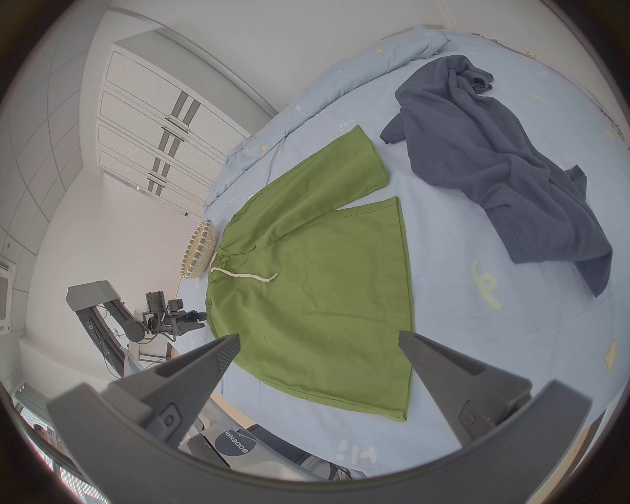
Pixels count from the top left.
**Question:** How far does point (385, 101) lie from the point of view of this shot (mm)?
**Answer:** Around 326 mm.

**Question:** Find how much deeper point (389, 249) is than point (368, 375) in this image. Answer in mm.
**Answer:** About 47 mm further away.

**Question:** Which of point (353, 338) and point (268, 397) is the camera farther from?
**Answer:** That would be point (268, 397).

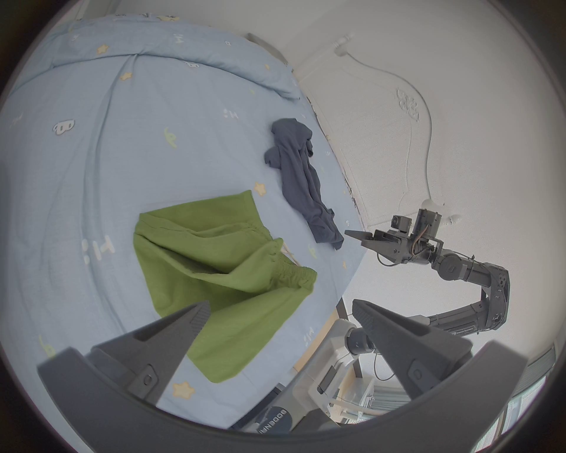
**Question:** How far does point (271, 307) lie from the point of view of this shot (mm)?
**Answer:** Around 204 mm.

**Question:** Find how much deeper point (311, 156) is than point (310, 226) in this image. Answer in mm.
**Answer:** About 105 mm further away.

**Question:** Which of point (257, 323) and point (395, 171) is the camera farther from?
**Answer:** That would be point (395, 171).

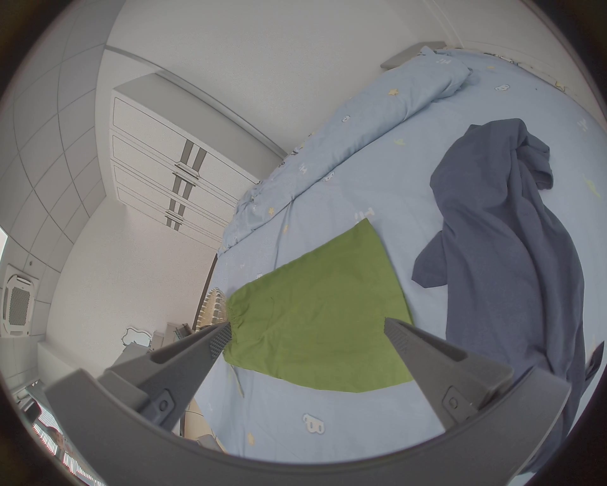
**Question:** How far does point (193, 313) lie from the point of view of this shot (mm)?
**Answer:** Around 2720 mm.

**Question:** Find how much deeper point (275, 327) is than point (437, 204) in this image. Answer in mm.
**Answer:** About 129 mm further away.

**Question:** Which of point (174, 224) and point (421, 140) is the camera farther from?
**Answer:** That would be point (174, 224).

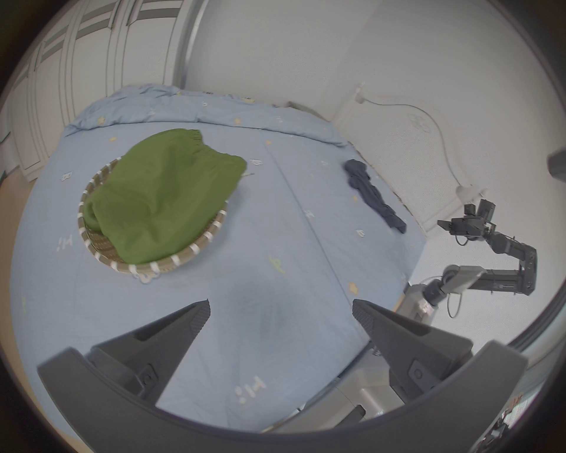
**Question:** How far does point (405, 113) lie from the point of view of this shot (mm)?
**Answer:** Around 839 mm.

**Question:** Find how much deeper point (238, 121) is than point (291, 203) in this image. Answer in mm.
**Answer:** About 153 mm further away.

**Question:** Which of point (250, 252) and point (226, 287) is the camera farther from?
**Answer:** That would be point (250, 252).

